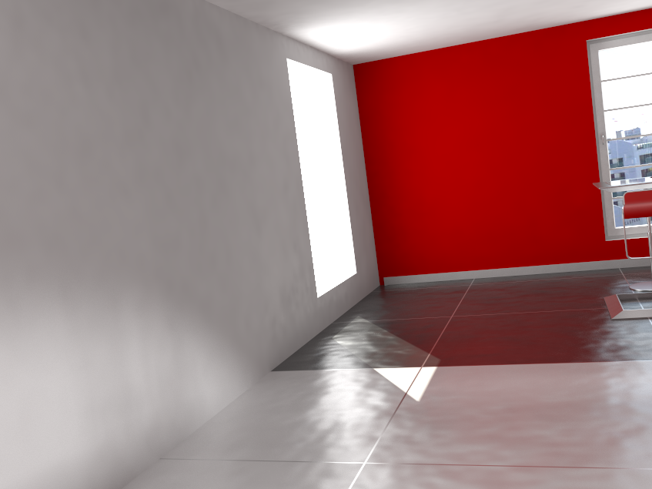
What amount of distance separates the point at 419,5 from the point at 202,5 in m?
1.88

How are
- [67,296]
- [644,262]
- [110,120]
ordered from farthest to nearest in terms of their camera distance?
[644,262], [110,120], [67,296]

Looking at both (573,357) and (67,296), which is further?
(573,357)

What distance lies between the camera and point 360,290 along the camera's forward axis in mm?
7349

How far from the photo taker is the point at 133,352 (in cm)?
340

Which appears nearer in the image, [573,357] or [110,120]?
[110,120]

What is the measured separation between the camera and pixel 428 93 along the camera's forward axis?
25.2 ft

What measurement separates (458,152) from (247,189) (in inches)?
139

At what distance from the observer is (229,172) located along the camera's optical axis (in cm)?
460

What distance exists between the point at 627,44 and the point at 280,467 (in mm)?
5977

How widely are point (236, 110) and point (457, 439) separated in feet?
8.89

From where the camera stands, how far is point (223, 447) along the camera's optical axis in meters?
3.59

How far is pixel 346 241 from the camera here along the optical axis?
23.8ft

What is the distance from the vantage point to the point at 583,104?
7216mm

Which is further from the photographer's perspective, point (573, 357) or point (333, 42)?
point (333, 42)

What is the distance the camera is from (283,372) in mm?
4883

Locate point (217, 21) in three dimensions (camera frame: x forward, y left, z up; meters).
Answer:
(4.64, 0.74, 1.52)

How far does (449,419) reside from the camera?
3.60m

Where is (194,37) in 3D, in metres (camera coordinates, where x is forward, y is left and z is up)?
(4.30, 0.84, 1.32)

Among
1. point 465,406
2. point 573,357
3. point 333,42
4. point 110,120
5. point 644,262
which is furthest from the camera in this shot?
point 644,262

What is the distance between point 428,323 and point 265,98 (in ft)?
7.61

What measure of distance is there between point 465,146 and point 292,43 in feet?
8.39

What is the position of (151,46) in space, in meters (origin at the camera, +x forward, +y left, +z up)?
(3.81, 0.98, 1.11)
